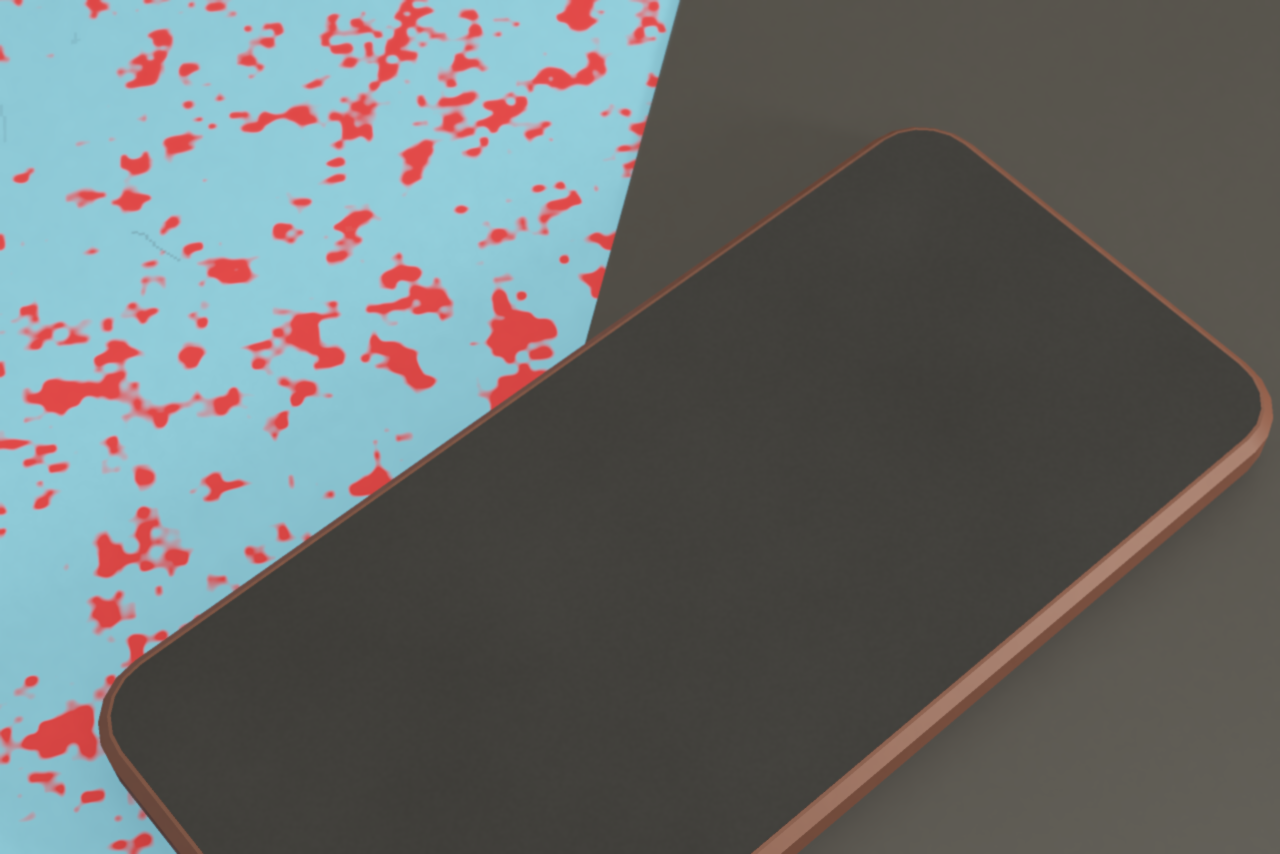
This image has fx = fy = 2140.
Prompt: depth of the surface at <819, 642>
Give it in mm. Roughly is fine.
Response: 278mm

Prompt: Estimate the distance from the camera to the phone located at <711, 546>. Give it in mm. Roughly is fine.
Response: 286mm

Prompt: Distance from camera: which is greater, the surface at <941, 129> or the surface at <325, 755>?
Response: The surface at <941, 129>

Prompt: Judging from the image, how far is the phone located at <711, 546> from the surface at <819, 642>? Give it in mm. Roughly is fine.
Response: 20mm

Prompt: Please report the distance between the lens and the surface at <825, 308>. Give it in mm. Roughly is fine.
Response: 308mm

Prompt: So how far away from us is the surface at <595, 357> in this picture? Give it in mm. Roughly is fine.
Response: 303mm

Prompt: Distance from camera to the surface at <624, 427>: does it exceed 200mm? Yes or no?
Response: Yes

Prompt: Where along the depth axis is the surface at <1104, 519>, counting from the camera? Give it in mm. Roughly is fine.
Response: 288mm

